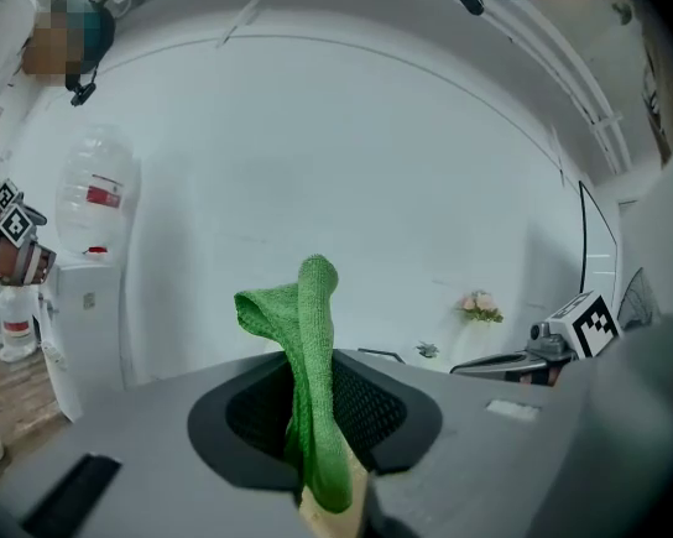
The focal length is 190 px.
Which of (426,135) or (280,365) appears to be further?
(426,135)

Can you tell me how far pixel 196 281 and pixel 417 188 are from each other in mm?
917

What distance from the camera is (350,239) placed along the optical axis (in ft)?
2.120

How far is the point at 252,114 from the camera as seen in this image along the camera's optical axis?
0.568 metres

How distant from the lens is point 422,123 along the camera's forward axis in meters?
0.684

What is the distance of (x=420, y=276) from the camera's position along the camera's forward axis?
27.35 inches

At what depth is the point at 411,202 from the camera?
67.9 centimetres

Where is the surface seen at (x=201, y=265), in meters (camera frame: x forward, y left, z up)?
(0.569, 0.484, 0.007)

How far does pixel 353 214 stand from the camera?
64.4 centimetres

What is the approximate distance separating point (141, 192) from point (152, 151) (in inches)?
7.93

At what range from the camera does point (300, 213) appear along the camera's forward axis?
2.021 ft

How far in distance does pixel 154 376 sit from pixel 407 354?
3.546 ft

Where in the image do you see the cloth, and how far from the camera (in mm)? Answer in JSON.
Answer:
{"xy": [302, 322], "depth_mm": 97}

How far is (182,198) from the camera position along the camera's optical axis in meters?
0.544

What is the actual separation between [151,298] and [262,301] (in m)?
0.821

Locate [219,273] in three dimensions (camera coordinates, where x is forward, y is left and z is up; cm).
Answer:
(58.1, 40.9, -2.3)

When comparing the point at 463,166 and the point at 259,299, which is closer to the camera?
the point at 259,299
